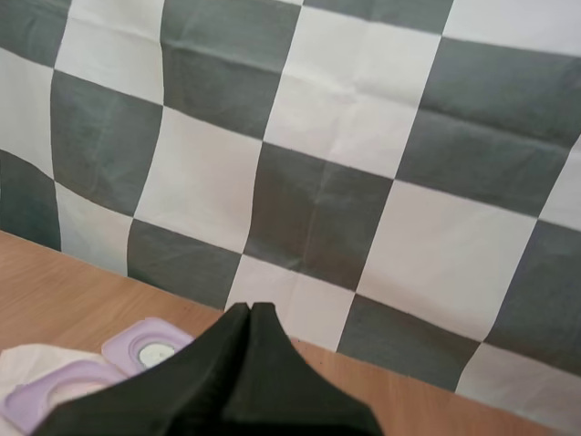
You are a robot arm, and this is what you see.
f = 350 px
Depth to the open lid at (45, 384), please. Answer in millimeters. 212 mm, roughly.
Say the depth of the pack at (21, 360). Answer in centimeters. The pack at (21, 360) sits about 22.6 cm away.
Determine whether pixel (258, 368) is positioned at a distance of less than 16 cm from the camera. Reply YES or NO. YES
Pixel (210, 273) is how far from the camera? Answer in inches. Roughly 18.8 in.
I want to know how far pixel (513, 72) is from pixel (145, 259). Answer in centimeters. About 49.2 cm, straight-line.
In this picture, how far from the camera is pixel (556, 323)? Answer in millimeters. Around 387 mm.
